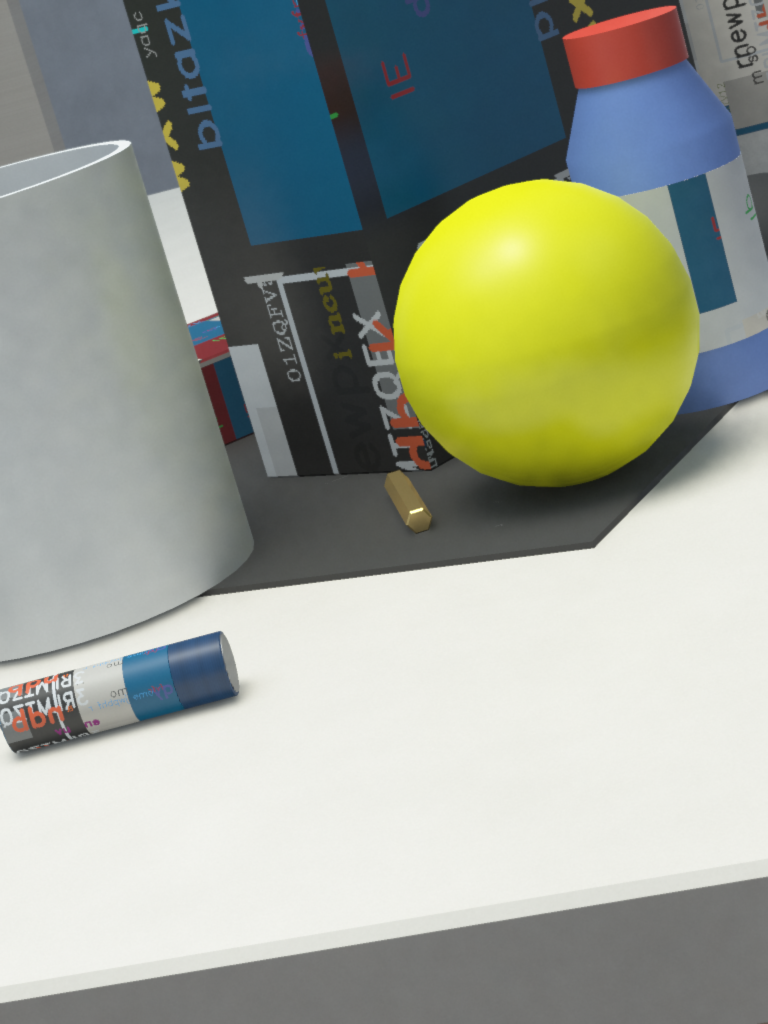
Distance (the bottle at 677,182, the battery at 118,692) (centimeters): 20.5
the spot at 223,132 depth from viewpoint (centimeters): 65.8
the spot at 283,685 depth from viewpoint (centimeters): 52.3
